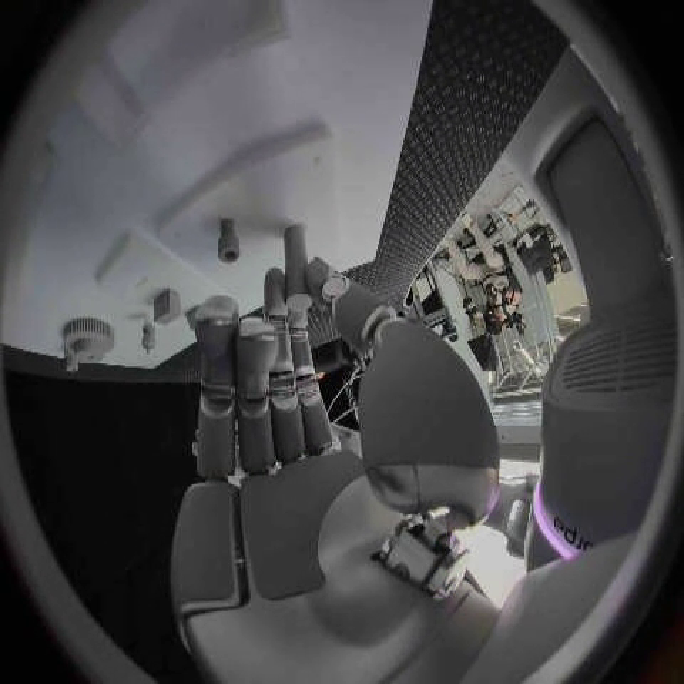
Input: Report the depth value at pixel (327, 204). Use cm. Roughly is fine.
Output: ~13 cm.
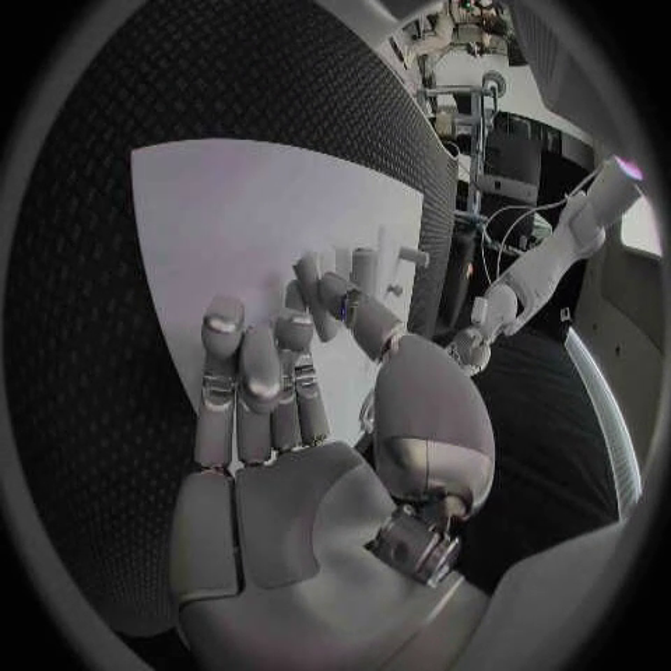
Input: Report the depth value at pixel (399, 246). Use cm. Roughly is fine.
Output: ~26 cm.
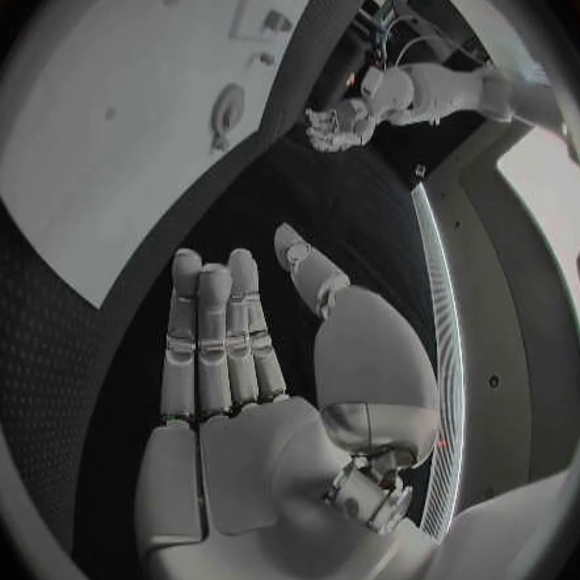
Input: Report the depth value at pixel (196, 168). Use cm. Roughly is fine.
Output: ~21 cm.
